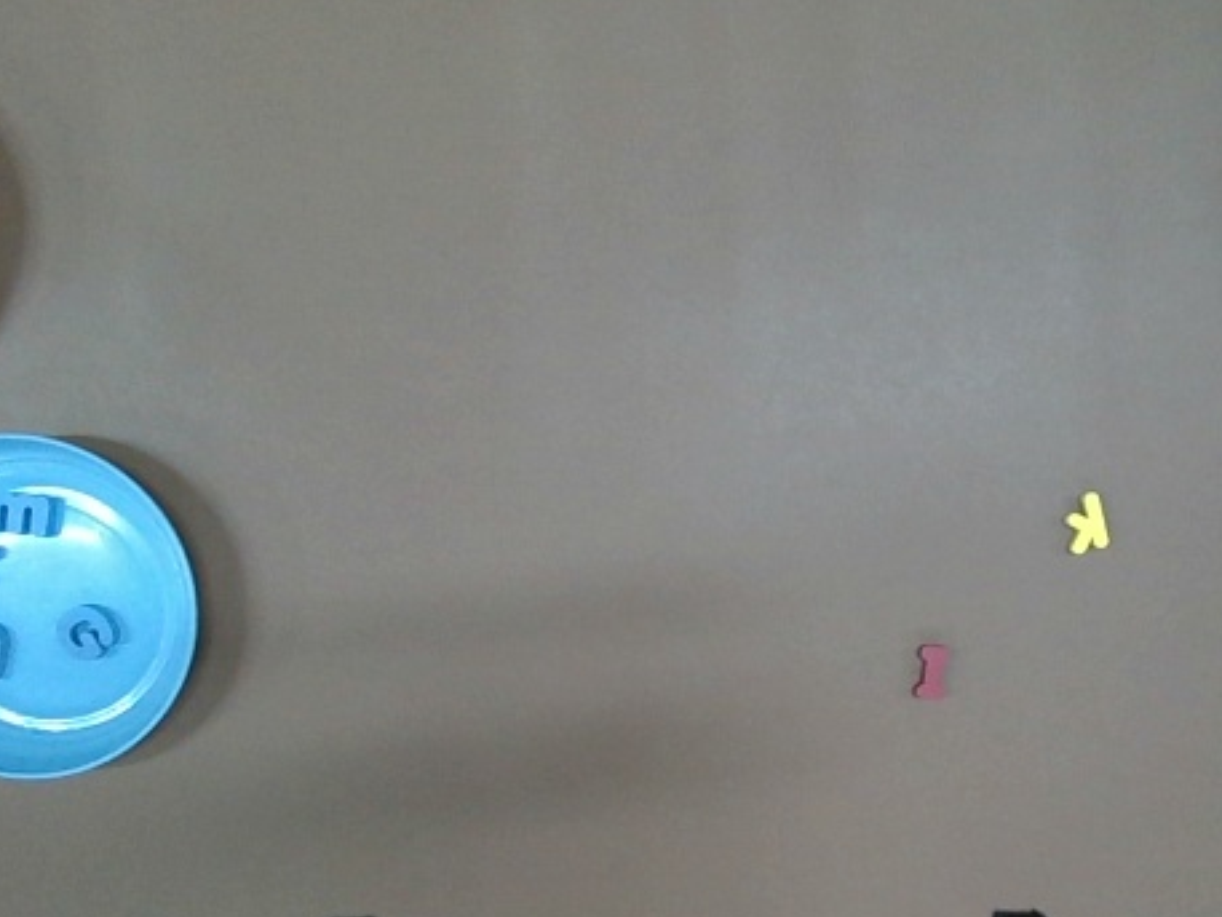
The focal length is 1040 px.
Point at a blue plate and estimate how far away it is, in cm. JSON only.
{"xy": [46, 600], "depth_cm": 60.1}
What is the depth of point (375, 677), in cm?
61.5
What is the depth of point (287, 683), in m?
0.615
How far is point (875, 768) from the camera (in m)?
0.626
